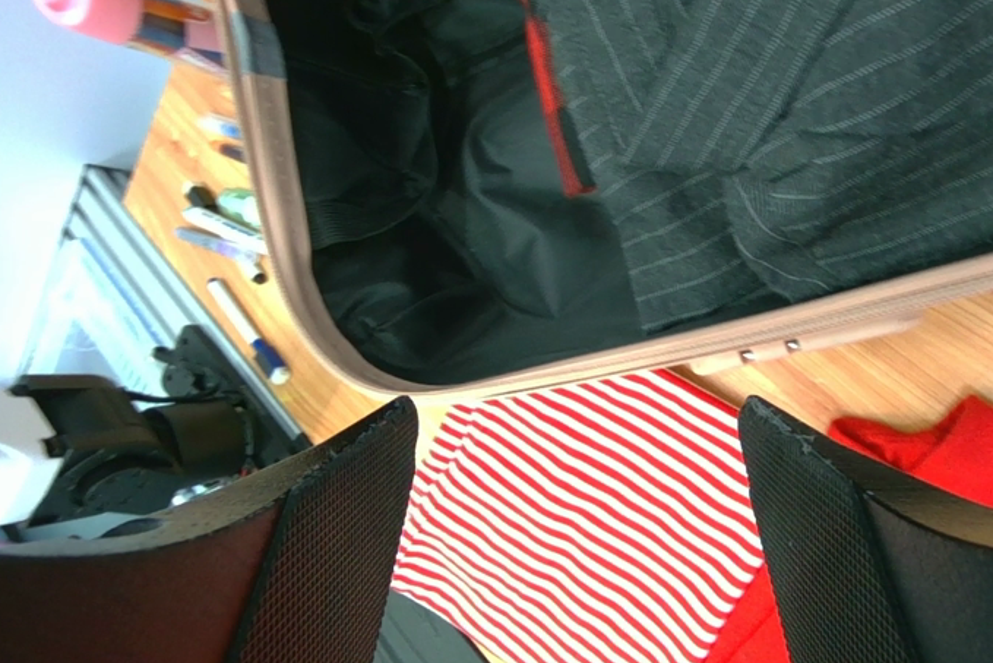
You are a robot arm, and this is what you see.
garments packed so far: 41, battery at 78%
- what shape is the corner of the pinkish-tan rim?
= rounded
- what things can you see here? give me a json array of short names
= ["open case with black lining", "dark pinstriped cloth", "red and white striped cloth", "red cloth", "markers", "wooden table", "gripper fingers", "black robot parts"]
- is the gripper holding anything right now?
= no, nothing between the fingers
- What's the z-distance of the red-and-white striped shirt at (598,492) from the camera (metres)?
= 0.351
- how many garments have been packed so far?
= 41 garments have been packed so far.
